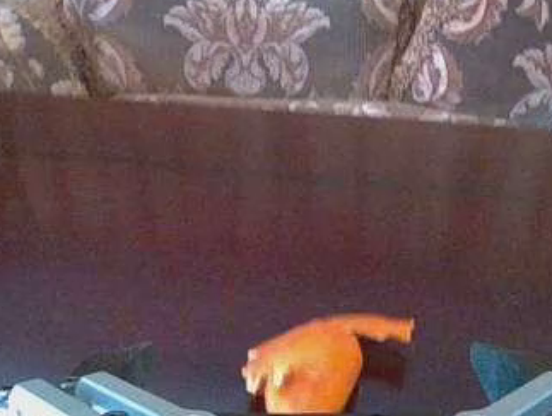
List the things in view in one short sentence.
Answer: There is an orange object on a dark surface, patterned fabric behind it, and parts of a gripper at the bottom edge.
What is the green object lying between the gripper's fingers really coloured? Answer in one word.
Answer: Orange
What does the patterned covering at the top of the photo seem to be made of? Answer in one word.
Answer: Fabric
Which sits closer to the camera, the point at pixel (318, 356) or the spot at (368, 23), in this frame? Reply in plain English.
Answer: Between the spot at (368, 23) and the point at pixel (318, 356), the nearer to the camera turns out to be the point at pixel (318, 356).
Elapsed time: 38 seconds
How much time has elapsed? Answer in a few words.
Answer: 38 seconds
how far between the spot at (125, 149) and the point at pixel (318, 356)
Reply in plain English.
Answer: In the real scene, the spot at (125, 149) and the point at pixel (318, 356) are separated by 0.6 feet, point to point.
